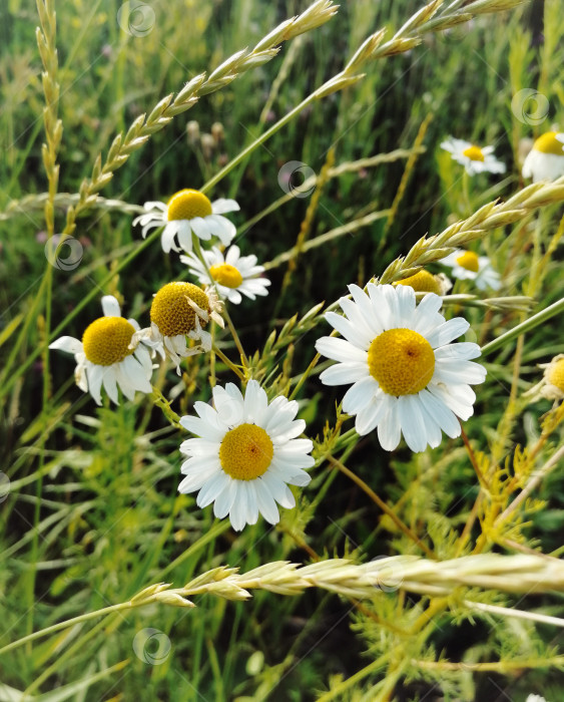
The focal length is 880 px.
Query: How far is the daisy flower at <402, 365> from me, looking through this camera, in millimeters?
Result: Close to 201 millimeters.
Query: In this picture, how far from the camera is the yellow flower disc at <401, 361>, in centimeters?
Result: The yellow flower disc at <401, 361> sits about 20.1 centimeters away.
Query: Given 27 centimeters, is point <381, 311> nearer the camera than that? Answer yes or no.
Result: yes
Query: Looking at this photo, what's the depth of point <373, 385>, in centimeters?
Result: Its depth is about 20.5 centimeters.
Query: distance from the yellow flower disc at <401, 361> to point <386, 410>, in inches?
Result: About 0.5 inches.
